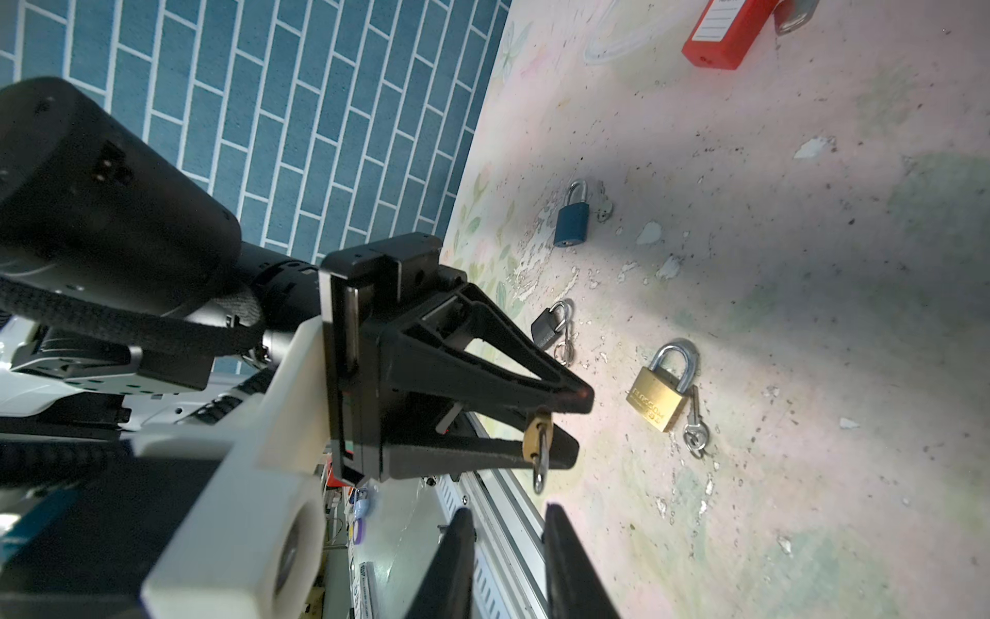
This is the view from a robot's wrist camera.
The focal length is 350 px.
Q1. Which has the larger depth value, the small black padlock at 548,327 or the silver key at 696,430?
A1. the small black padlock

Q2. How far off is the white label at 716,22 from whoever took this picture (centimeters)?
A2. 23.4 centimeters or so.

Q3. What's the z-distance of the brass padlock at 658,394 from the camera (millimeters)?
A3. Looks like 231 millimeters.

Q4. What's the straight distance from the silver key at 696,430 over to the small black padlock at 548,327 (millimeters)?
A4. Best guess: 158 millimeters.

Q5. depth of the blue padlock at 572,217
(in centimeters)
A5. Somewhere near 33.8 centimeters.

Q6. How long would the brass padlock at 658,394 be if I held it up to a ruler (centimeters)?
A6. Probably 5.6 centimeters.

